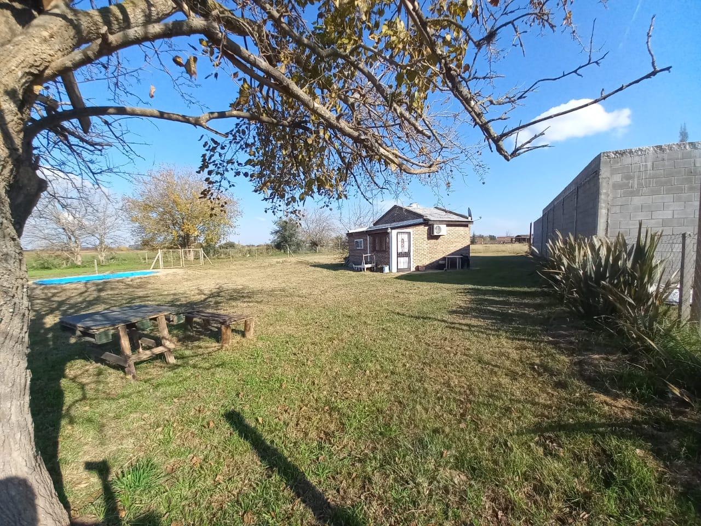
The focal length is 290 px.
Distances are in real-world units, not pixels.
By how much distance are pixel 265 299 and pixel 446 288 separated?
6.87m

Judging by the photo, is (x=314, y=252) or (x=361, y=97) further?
(x=314, y=252)

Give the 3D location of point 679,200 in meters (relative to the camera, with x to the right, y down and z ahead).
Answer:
(7.47, -1.41, 6.54)

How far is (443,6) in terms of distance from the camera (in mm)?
2738

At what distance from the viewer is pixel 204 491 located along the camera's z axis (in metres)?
2.32

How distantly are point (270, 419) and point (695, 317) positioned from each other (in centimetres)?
559

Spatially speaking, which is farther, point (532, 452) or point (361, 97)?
point (361, 97)

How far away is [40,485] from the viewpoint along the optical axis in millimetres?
1732

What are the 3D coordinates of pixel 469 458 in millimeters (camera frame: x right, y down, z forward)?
(1009, 1666, 2453)

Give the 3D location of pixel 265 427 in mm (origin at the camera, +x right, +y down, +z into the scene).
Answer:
(-913, 1758, 3090)

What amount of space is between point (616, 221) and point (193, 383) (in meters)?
9.91

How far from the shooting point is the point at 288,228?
1490 inches

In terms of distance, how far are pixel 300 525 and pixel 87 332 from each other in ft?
14.0

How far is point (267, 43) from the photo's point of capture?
137 inches

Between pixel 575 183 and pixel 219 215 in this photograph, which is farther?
pixel 219 215

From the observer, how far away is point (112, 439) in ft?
9.88

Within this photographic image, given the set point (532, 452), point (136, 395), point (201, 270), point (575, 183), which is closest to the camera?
point (532, 452)

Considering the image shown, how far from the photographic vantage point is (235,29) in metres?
3.19

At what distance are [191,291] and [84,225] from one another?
930 centimetres

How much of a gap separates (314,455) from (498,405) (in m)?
2.07

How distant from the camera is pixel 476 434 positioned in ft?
9.09

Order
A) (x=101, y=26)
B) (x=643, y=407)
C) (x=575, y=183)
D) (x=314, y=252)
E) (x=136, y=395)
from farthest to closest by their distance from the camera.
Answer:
1. (x=314, y=252)
2. (x=575, y=183)
3. (x=136, y=395)
4. (x=643, y=407)
5. (x=101, y=26)

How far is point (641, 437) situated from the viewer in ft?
8.25
